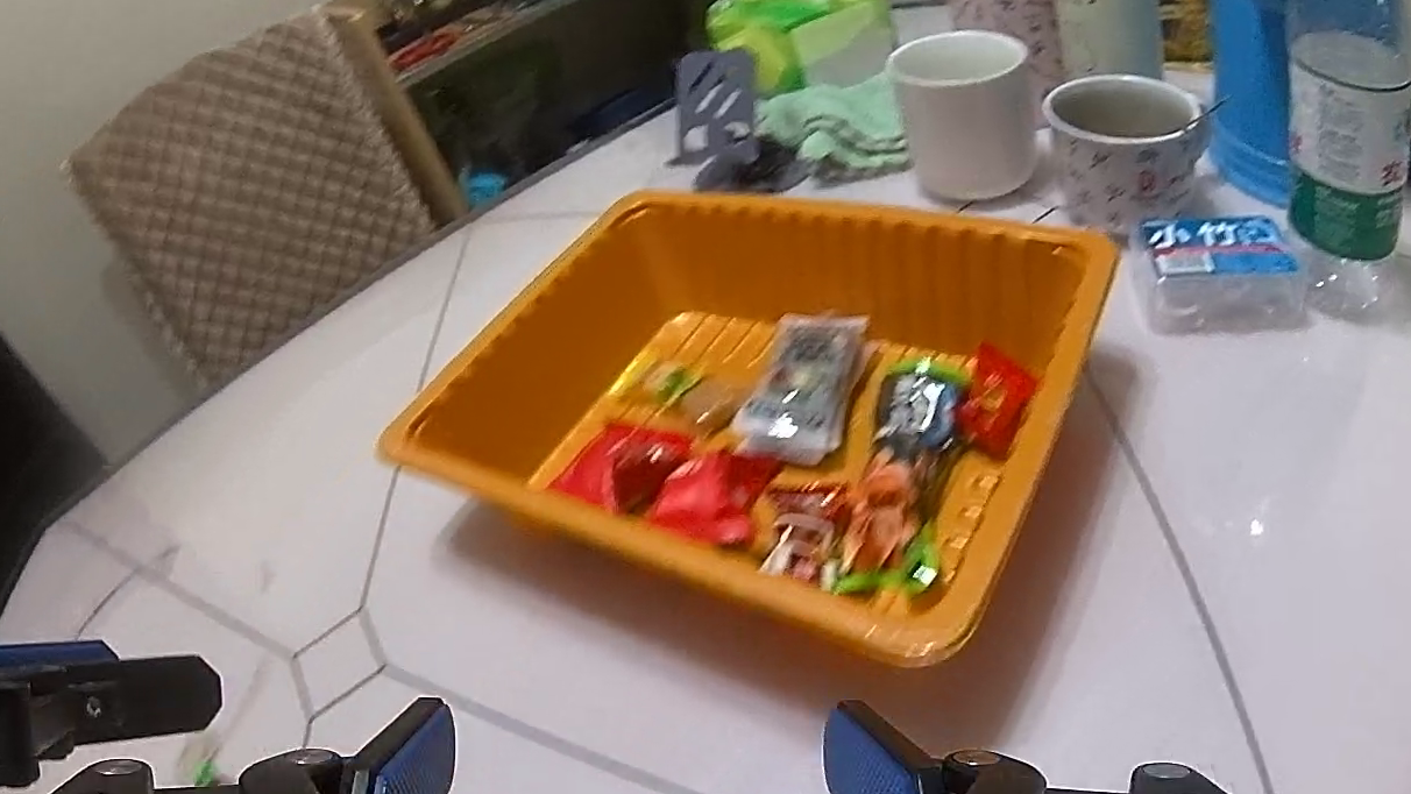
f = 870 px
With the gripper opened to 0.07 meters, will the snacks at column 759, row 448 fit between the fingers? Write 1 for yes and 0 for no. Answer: 1
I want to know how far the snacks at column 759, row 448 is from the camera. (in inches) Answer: 14.8 inches
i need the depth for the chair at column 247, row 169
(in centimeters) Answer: 107.6 centimeters
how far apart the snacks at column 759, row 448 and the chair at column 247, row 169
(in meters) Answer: 1.030 meters
